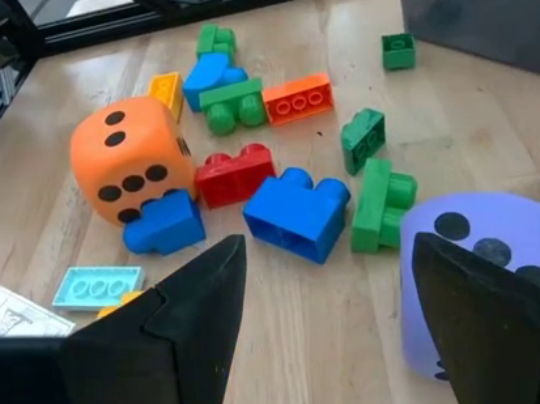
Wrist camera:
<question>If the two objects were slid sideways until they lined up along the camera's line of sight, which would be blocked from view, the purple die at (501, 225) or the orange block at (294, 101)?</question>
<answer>The orange block</answer>
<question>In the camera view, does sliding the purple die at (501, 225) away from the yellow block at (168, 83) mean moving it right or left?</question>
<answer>Right</answer>
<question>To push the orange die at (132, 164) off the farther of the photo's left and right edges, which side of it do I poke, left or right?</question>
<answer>Left</answer>
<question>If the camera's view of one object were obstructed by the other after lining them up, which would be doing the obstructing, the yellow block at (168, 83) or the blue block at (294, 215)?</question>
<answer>The blue block</answer>
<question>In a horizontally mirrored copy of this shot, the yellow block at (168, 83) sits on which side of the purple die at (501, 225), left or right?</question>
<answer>Right</answer>
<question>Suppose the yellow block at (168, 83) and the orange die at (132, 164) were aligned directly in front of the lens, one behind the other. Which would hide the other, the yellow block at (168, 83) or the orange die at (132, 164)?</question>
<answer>The orange die</answer>
